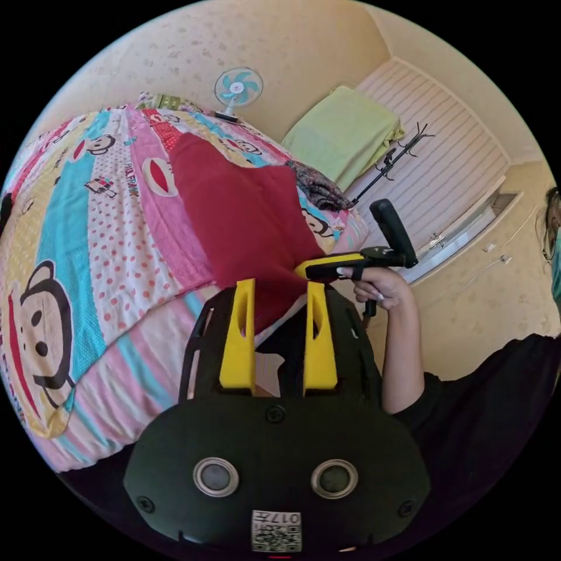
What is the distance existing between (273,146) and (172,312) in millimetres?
1347

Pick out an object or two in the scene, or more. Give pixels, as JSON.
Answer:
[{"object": "red shirt", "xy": [246, 216]}]

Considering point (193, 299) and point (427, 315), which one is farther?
point (427, 315)

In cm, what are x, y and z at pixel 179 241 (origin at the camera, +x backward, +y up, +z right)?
(-24.5, 8.0, -18.1)

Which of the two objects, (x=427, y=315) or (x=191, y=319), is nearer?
(x=191, y=319)

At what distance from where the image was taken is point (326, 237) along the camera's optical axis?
55.5 centimetres

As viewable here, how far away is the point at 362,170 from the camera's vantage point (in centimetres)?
178.8

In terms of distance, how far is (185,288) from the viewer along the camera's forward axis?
0.207 metres

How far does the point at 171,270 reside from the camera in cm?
20.8

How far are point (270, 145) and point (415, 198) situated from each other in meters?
2.139

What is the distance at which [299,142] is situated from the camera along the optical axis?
1.787 m

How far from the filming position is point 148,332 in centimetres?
15.6

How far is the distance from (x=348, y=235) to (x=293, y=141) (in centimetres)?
214.4

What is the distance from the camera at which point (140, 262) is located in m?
0.184

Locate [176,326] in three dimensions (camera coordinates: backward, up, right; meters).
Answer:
(-0.180, -0.050, -0.136)

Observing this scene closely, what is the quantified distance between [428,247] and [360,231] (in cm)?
119.1

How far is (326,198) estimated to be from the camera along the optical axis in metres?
0.709
